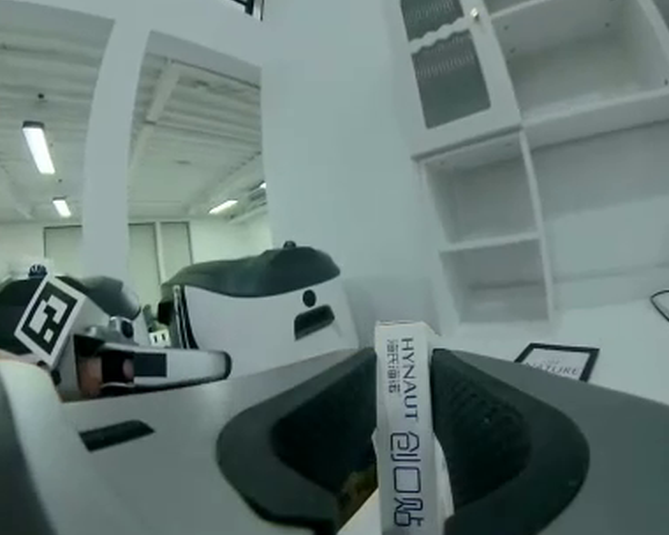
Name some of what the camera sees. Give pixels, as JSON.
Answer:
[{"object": "box", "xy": [409, 465]}]

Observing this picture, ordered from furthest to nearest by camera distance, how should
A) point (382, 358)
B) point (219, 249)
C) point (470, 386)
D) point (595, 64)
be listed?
point (219, 249), point (595, 64), point (382, 358), point (470, 386)

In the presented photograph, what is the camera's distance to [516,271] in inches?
28.12

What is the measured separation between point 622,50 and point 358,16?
1162mm

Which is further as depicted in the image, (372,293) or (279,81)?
(279,81)

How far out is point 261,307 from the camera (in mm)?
765

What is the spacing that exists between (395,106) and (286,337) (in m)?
0.92

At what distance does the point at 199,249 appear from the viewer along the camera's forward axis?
240.17 inches

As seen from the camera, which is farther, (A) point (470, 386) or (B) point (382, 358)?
(B) point (382, 358)

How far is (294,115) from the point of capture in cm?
137.7

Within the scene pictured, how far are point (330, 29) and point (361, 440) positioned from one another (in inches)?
65.37

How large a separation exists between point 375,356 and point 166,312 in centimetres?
109.3

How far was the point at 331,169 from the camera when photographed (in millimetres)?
1224

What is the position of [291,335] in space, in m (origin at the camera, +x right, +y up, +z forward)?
(-0.127, -0.196, 0.796)

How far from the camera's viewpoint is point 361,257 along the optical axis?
117.5 centimetres

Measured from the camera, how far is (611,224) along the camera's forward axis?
480 mm

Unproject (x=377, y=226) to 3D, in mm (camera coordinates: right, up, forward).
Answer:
(175, 170, 1084)

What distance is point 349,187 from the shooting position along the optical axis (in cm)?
116.0
